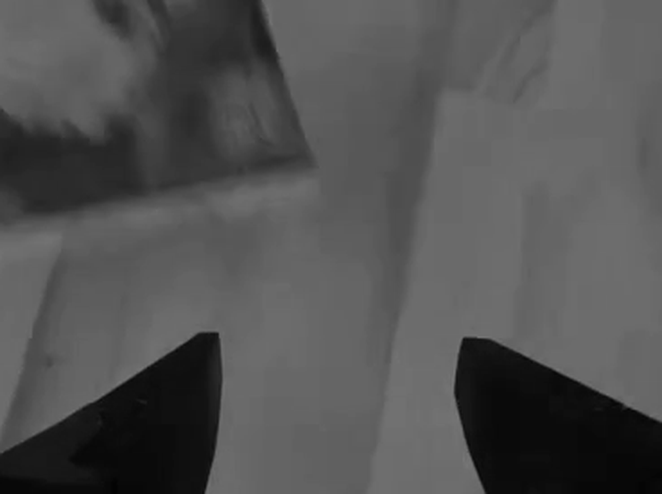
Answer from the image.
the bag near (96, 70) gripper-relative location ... left: 8.9 cm, up: 5.0 cm, forward: 14.5 cm
